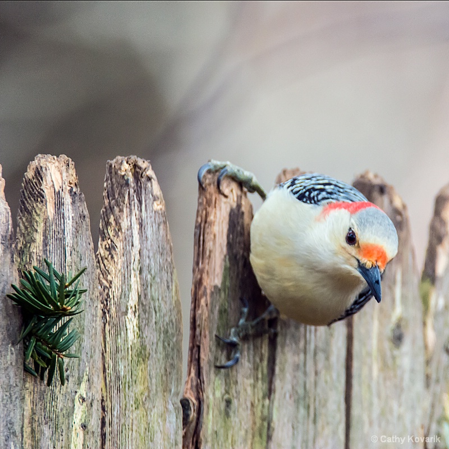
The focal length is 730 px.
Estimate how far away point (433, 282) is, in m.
0.540
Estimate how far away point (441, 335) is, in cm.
53.0
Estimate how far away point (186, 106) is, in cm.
54.7
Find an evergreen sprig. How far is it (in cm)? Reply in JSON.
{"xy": [48, 319], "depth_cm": 35.7}
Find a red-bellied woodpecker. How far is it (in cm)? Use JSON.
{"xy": [316, 246], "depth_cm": 44.3}
